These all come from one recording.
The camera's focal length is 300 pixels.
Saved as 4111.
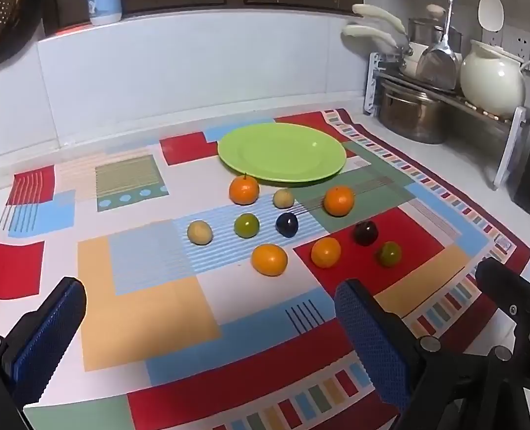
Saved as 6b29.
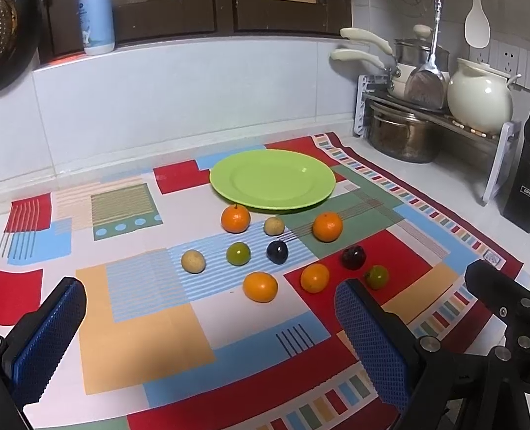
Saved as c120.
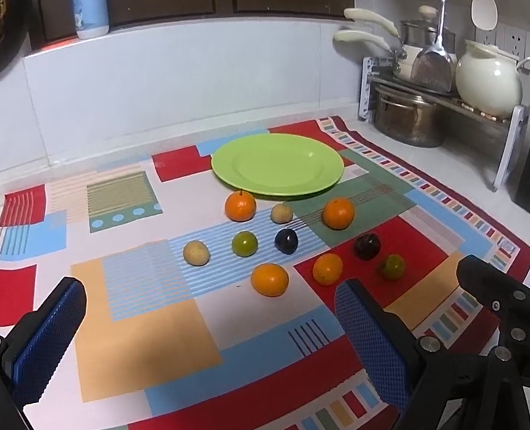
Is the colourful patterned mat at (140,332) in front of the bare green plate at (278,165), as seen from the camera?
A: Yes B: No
A
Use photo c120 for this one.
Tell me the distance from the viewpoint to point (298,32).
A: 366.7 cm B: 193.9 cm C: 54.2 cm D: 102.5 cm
C
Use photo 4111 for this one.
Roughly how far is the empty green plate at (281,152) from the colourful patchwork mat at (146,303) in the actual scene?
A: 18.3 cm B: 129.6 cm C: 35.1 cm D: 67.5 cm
C
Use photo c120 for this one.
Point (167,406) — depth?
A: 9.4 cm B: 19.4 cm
B
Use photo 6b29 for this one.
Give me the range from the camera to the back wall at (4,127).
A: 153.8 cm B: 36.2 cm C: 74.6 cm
B
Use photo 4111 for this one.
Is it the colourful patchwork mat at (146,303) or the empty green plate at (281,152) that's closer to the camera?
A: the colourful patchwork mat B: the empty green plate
A
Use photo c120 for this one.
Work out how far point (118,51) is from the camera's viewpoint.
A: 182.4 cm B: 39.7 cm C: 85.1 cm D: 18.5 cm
B
